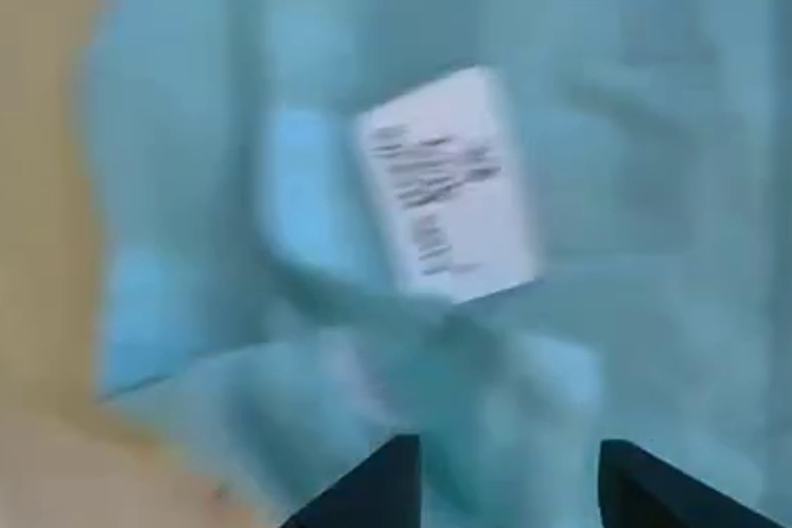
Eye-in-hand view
From this vantage point, how far off is the cloth at pixel (493, 372), in m? Format: JSON

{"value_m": 0.160}

